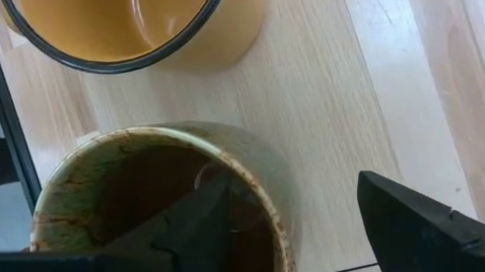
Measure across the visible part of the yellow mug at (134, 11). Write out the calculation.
Real span ≈ 13.2 cm
Endpoints: (7, 11), (263, 11)
Span in the image = 263 - 7 = 256 px
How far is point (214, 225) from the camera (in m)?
0.083
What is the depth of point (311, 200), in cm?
21.0
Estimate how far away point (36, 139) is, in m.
0.296
